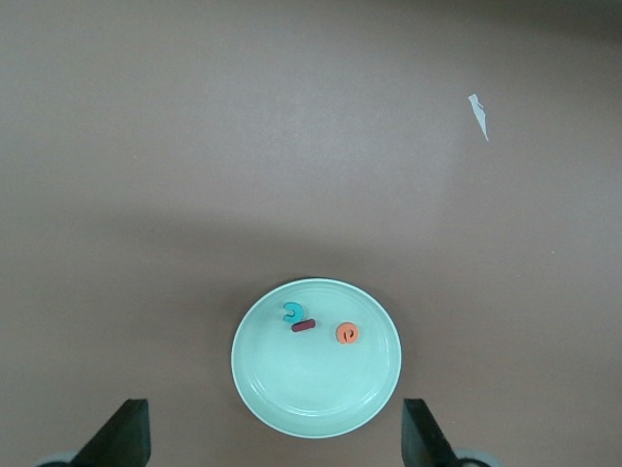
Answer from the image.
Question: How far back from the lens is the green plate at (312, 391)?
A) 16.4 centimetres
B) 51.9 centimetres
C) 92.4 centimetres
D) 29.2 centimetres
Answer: B) 51.9 centimetres

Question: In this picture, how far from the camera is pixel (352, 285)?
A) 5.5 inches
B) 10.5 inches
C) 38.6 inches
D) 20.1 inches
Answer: D) 20.1 inches

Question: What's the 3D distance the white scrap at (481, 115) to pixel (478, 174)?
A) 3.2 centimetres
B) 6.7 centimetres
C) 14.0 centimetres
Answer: B) 6.7 centimetres

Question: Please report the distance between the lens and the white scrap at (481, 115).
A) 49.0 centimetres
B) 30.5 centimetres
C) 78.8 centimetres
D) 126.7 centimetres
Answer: A) 49.0 centimetres

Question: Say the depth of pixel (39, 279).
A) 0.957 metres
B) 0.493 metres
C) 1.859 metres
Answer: B) 0.493 metres

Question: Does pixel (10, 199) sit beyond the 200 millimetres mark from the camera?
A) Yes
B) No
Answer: A) Yes

